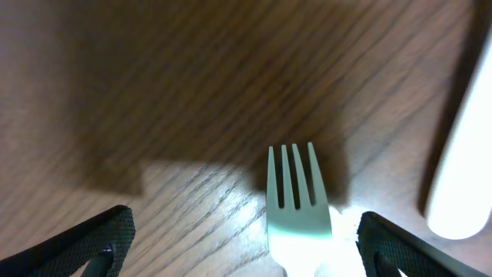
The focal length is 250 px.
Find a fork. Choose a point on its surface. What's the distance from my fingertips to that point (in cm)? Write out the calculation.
Where the fingertips would meet: pixel (243, 229), depth ~ 9.5 cm
Fork: pixel (300, 226), depth ~ 9.3 cm
Ahead = object depth - fingertip depth = 9.3 - 9.5 = -0.2 cm
Right of the fingertips ~ 2.1 cm
Down from the fingertips ~ -0.2 cm
Distance = sqrt(ahead**2 + right**2 + down**2) = sqrt((-0.2)**2 + 2.1**2 + (-0.2)**2) = 2.1 cm
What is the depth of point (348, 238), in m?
0.110
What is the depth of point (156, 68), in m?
0.094
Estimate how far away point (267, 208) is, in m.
0.097
